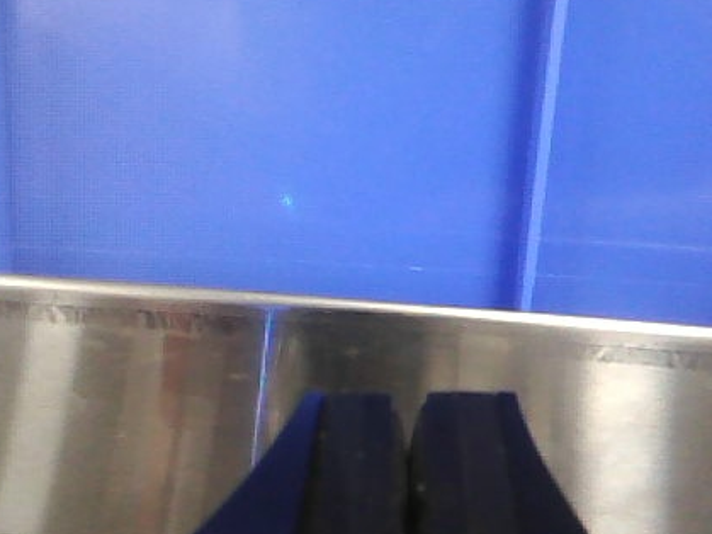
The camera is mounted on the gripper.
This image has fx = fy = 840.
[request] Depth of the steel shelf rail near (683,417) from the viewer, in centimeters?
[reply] 22
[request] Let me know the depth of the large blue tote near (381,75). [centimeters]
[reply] 21
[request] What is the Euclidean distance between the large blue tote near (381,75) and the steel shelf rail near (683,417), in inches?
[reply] 5
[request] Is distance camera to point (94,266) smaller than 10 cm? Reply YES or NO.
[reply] NO
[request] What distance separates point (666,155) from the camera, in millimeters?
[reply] 213
